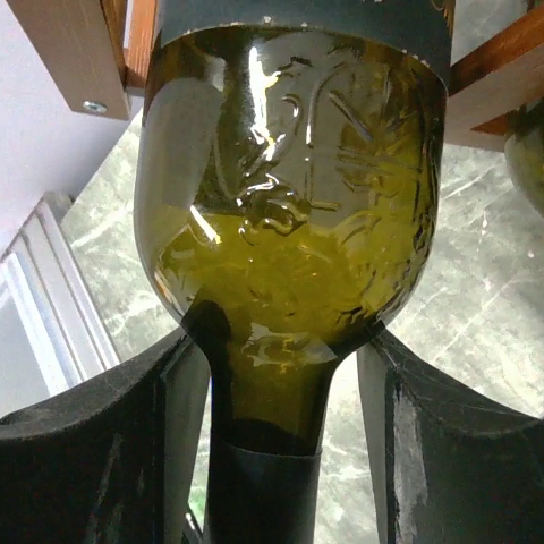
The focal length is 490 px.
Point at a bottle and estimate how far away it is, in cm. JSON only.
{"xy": [287, 186], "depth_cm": 9.7}
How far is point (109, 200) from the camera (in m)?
0.404
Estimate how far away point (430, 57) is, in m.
0.106
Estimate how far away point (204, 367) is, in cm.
13.7
